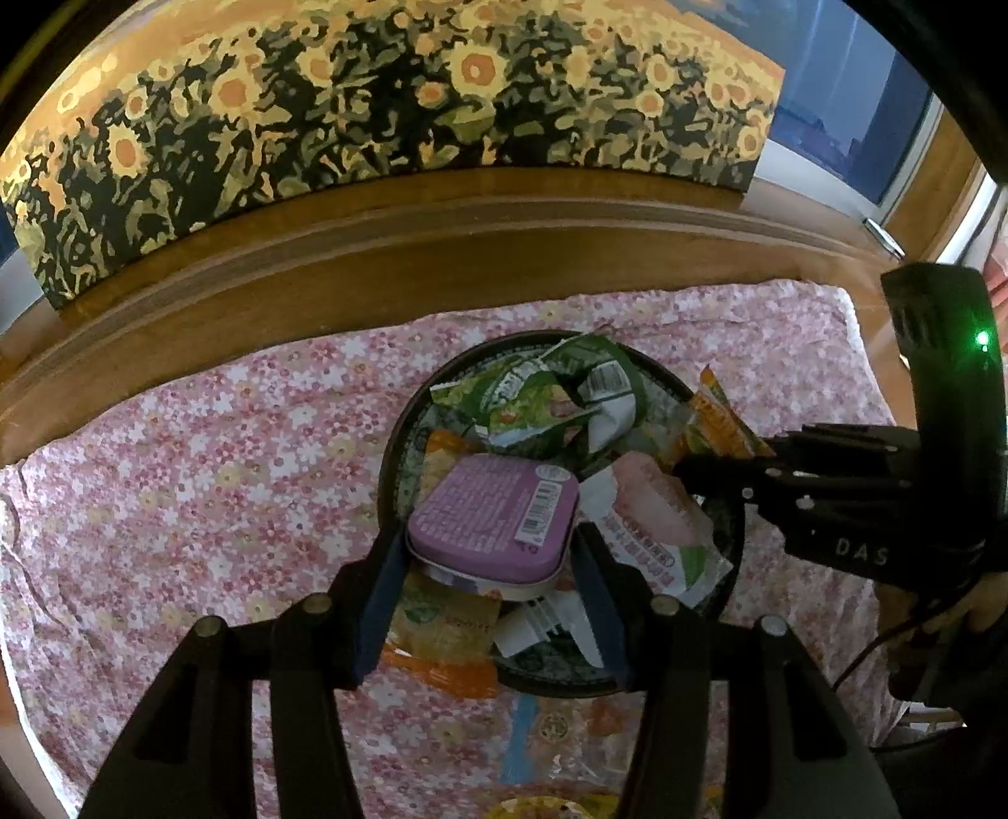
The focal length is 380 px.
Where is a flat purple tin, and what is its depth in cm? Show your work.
Position in the image: (495, 516)
Endpoints: (414, 508), (568, 541)
Apparent size = sqrt((568 - 414)^2 + (541 - 508)^2) = 157 px
True size: about 4.7 cm
Depth = focal length * true size / apparent size = 380 * 4.7 / 157 = 11.4 cm
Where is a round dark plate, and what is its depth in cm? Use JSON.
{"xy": [394, 454], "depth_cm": 16.2}
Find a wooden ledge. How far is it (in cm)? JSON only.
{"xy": [377, 251], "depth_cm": 15.0}
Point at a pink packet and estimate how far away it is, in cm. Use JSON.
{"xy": [649, 511], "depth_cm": 14.1}
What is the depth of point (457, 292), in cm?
18.4
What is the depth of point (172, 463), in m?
0.152
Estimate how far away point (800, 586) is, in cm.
15.3
